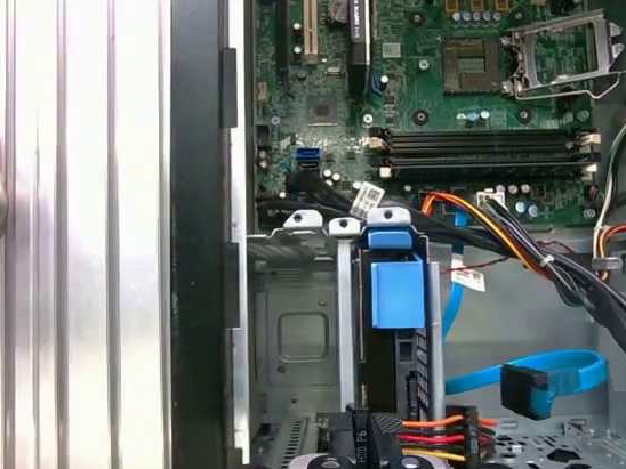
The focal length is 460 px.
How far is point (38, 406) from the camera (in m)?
0.335
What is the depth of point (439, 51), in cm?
33.0
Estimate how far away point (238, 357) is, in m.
0.169
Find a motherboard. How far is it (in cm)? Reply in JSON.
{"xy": [383, 89], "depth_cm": 32.7}
